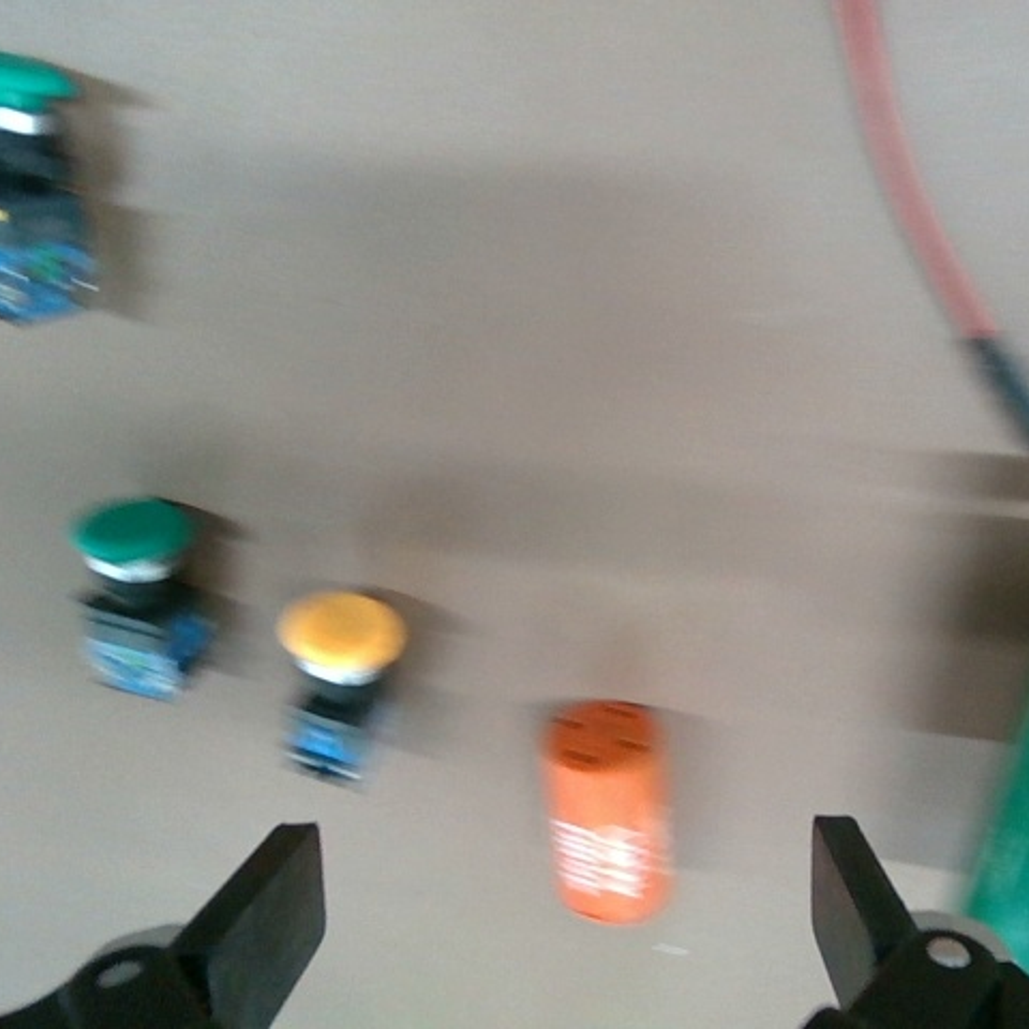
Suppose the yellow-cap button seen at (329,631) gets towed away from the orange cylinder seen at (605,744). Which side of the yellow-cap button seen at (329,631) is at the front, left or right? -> left
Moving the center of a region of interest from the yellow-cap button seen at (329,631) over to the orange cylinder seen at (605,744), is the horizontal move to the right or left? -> right
